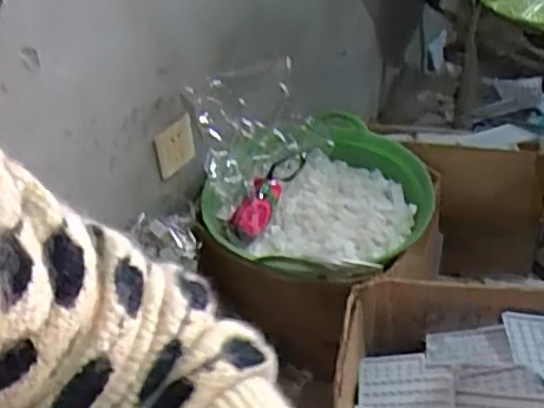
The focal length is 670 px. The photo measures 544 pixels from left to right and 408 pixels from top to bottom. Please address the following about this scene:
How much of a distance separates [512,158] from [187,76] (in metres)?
0.607

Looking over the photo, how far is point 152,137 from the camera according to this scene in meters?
1.099

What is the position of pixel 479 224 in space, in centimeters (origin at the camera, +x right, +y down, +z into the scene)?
(39.9, 3.9, 129.3)

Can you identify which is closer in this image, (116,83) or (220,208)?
(116,83)

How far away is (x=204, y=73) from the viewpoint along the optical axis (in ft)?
3.596

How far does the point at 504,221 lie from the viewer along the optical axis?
1275mm

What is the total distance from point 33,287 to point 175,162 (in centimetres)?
88.1

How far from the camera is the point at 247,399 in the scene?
306 mm

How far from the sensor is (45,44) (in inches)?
33.69

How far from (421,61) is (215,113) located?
127.1cm

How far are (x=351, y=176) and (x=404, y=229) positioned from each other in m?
0.200

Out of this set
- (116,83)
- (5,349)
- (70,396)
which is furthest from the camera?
(116,83)

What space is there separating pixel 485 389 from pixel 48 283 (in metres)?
0.755

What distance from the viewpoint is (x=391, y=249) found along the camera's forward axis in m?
1.077

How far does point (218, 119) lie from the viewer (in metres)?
1.144

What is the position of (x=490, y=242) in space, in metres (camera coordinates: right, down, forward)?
(0.426, 0.075, 1.315)

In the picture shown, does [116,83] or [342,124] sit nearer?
[116,83]

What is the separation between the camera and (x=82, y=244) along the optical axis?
284 mm

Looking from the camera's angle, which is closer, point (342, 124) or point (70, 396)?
point (70, 396)

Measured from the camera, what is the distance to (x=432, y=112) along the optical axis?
74.94 inches

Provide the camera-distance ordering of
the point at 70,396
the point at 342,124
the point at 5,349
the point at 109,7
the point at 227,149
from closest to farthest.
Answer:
1. the point at 5,349
2. the point at 70,396
3. the point at 109,7
4. the point at 227,149
5. the point at 342,124

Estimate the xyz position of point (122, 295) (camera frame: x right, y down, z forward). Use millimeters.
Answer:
(-66, 40, 294)

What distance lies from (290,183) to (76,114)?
1.376ft
